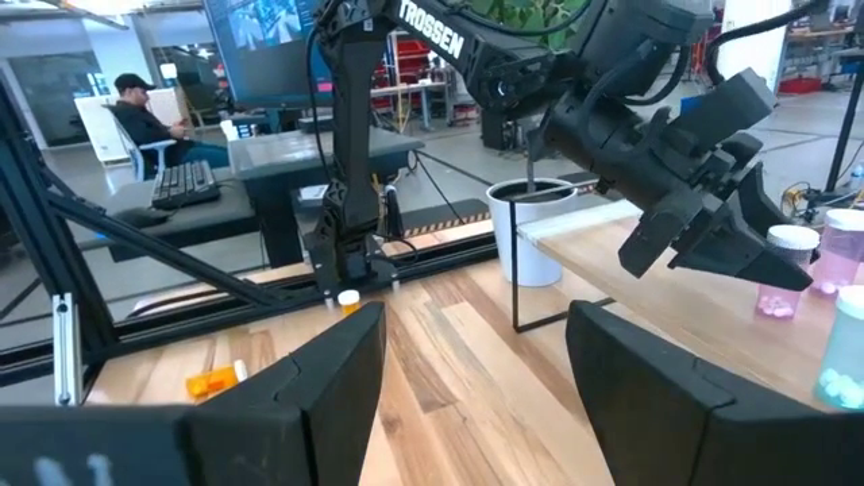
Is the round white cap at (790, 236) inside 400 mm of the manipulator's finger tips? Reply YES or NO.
YES

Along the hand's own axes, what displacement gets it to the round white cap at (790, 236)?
right: 229 mm, down: 42 mm, forward: 182 mm

